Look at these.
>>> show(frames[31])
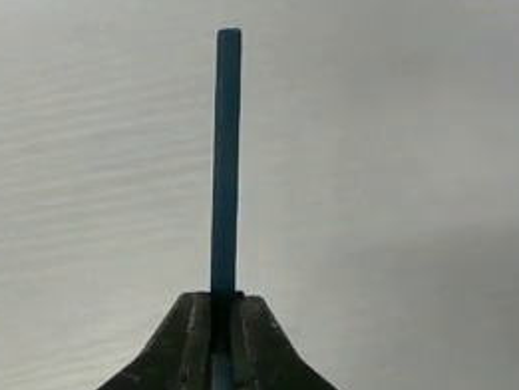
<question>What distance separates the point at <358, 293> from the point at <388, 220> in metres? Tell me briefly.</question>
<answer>approx 0.024 m</answer>
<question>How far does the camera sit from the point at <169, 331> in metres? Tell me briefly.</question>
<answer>Roughly 0.119 m from the viewpoint.</answer>
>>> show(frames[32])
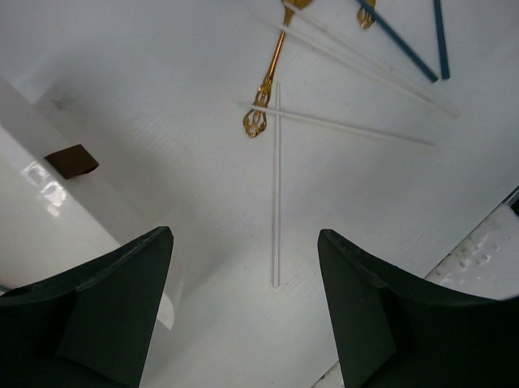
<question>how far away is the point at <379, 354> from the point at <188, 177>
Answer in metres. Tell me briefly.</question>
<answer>Looks like 0.304 m.</answer>
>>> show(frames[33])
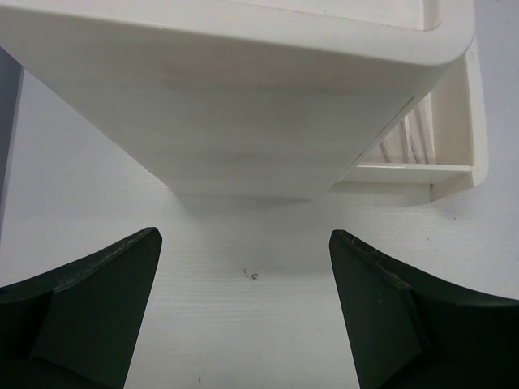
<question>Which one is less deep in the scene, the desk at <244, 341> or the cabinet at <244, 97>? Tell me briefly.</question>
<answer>The cabinet sits closer.</answer>
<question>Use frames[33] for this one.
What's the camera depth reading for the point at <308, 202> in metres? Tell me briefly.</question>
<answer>Roughly 0.354 m from the viewpoint.</answer>
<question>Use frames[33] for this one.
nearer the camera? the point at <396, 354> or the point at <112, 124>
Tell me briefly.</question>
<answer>The point at <396, 354>, I think.</answer>
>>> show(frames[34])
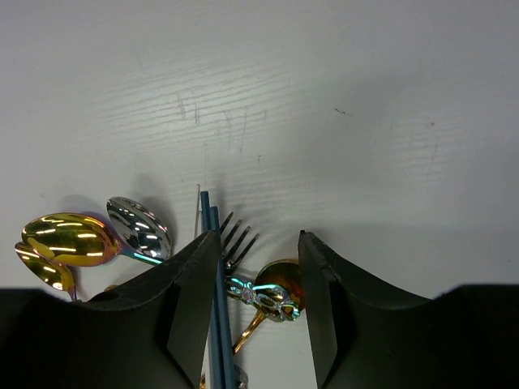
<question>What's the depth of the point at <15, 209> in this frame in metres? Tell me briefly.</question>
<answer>0.265 m, roughly.</answer>
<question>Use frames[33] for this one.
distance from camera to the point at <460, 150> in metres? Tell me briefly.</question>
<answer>0.309 m, roughly.</answer>
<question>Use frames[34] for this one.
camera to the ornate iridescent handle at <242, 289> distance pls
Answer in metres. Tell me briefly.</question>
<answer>Approximately 0.203 m.</answer>
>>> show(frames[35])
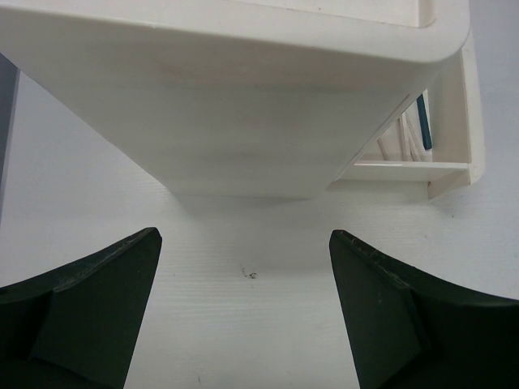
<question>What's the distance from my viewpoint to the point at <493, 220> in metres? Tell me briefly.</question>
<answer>Maybe 0.347 m.</answer>
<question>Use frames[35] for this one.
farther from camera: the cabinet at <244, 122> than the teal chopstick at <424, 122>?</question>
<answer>no</answer>
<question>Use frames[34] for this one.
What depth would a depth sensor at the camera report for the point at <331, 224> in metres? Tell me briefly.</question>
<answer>Roughly 0.189 m.</answer>
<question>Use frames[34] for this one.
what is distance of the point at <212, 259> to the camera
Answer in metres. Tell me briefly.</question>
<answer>0.141 m from the camera.</answer>
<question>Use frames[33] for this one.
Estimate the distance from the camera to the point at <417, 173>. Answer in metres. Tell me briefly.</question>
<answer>It's about 0.298 m away.</answer>
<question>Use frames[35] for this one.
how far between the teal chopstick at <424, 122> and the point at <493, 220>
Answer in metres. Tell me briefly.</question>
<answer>About 0.132 m apart.</answer>
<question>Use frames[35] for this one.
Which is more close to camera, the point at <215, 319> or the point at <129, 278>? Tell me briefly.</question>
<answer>The point at <129, 278> is the nearer one.</answer>
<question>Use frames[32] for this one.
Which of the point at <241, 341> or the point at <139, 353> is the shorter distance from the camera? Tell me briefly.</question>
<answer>the point at <139, 353></answer>
